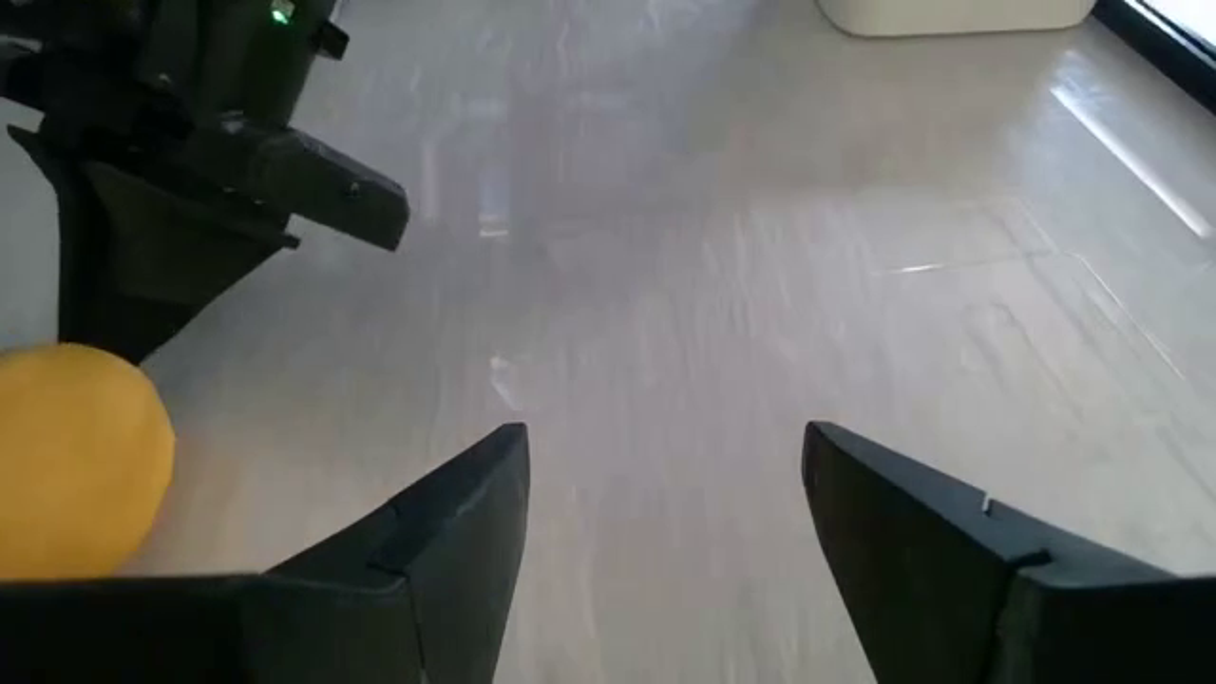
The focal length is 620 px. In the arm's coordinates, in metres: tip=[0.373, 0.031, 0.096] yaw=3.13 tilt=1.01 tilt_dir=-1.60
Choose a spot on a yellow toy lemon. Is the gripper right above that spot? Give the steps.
Yellow toy lemon: at (86, 430)
Where the gripper would land: (646, 601)
Gap right in the image ≈ -0.155 m
Gap up in the image ≈ 0.031 m
Image right, in the arm's axes = (cos(yaw), sin(yaw)) = (cos(3.13), sin(3.13)) = (-1.000, 0.012)
Image up, in the arm's axes = (-sin(yaw), cos(yaw)) = (-0.012, -1.000)
Move = gap right * image right + gap up * image up = -0.155 * (-1.000, 0.012) + 0.031 * (-0.012, -1.000) = (0.155, -0.033) m
Target = tip + move = (0.373, 0.031) + (0.155, -0.033) = (0.528, -0.002) m
Distance to move = sqrt(0.155^2 + (-0.033)^2) = 0.158 m
Lined up (within 0.02 m)? 0.158 >= 0.02, so no
